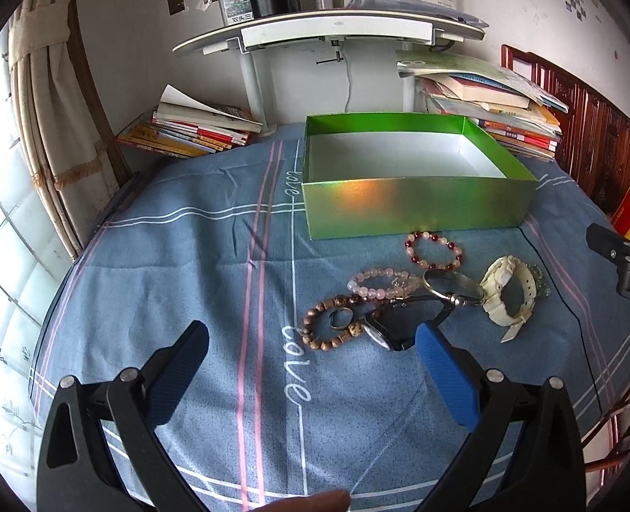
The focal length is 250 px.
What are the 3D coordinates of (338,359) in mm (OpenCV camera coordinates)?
(18, 81, 184)

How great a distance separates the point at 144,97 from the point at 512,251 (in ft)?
2.679

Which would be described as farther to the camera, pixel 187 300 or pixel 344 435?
pixel 187 300

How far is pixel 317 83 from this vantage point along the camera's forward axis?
499 mm

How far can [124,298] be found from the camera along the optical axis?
0.793 ft

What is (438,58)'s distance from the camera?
0.993 ft

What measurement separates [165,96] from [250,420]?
506 mm

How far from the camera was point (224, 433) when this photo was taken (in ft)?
0.480

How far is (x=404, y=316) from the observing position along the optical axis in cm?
20.1

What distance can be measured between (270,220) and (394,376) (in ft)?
0.724

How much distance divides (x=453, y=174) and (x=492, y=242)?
0.470 ft

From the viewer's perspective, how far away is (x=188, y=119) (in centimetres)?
36.9

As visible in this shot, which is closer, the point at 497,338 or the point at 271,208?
the point at 497,338

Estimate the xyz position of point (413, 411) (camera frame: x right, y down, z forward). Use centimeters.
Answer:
(7.1, 11.2, 14.7)

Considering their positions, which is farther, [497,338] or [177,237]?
[177,237]

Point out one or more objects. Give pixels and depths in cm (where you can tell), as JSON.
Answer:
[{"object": "brown bracelet", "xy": [332, 324]}, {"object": "bedsheet", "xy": [187, 256], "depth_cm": 27.2}, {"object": "green box", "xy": [414, 205], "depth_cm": 23.2}]

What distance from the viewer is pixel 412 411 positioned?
147 mm

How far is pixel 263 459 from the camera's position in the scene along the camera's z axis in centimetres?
13.2
